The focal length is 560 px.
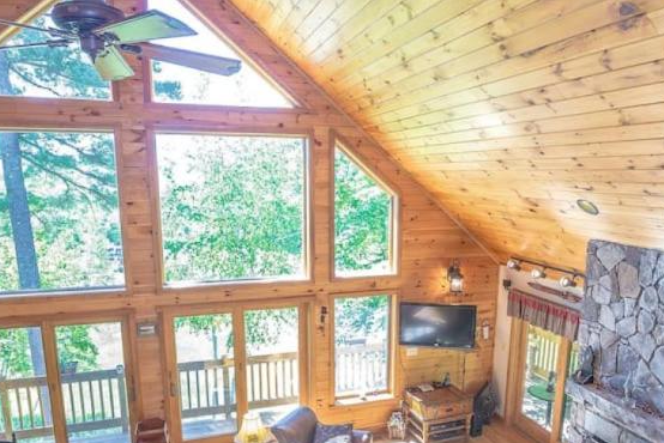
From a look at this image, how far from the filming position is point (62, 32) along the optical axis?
310cm

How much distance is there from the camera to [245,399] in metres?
6.47

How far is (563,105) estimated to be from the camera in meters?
3.18

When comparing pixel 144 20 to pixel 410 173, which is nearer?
pixel 144 20

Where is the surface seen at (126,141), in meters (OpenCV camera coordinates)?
(-2.08, -0.77, 5.90)

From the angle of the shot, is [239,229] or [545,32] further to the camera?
[239,229]

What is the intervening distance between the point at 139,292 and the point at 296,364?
2.01 meters

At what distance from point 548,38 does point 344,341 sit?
4.83 metres

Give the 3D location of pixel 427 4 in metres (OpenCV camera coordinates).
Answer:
(0.53, -1.17, 3.22)

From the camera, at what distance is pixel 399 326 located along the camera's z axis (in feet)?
22.1

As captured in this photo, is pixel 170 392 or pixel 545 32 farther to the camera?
pixel 170 392

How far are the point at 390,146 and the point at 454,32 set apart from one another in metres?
2.97

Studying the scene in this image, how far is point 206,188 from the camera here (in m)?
6.24

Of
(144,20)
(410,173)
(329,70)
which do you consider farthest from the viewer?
(410,173)

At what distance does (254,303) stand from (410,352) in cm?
212

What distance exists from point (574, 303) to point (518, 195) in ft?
5.36

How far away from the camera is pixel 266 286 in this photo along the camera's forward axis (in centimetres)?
634

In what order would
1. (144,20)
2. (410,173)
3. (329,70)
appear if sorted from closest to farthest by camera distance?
(144,20)
(329,70)
(410,173)

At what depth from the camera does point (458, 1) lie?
3000 mm

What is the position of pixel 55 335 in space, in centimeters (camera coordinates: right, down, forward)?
(-293, 124, 592)

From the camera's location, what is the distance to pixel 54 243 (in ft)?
19.2

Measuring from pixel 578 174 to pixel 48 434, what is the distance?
5.94 metres

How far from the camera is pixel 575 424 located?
5.05m
